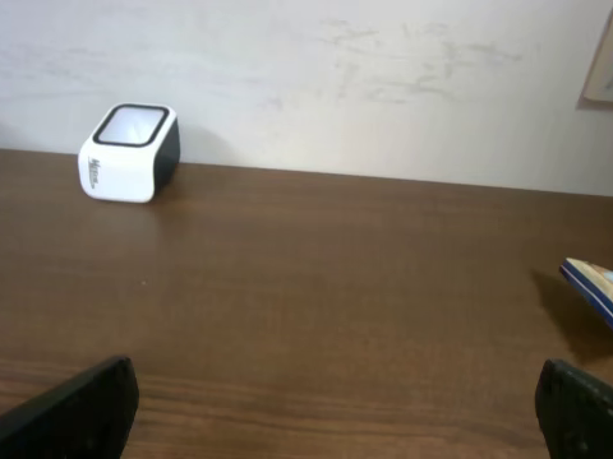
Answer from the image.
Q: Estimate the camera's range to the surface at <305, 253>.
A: 440 mm.
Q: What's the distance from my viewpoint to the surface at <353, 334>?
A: 338 mm.
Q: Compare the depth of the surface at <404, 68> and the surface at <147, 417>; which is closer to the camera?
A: The surface at <147, 417>.
